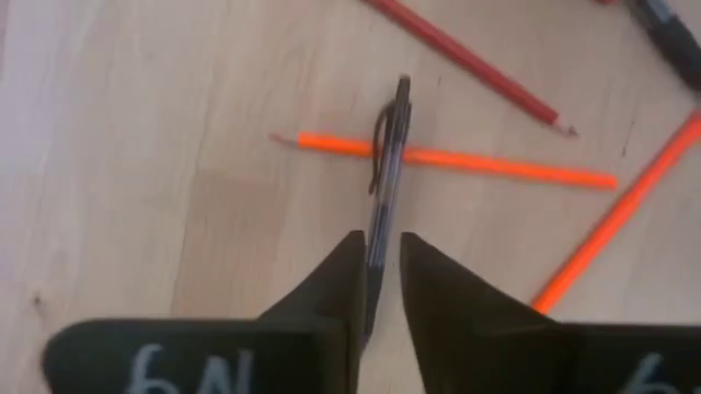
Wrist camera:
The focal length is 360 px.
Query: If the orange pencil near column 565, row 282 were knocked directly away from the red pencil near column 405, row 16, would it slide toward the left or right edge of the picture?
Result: Right.
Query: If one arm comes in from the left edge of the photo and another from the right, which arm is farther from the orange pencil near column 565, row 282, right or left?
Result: Left.
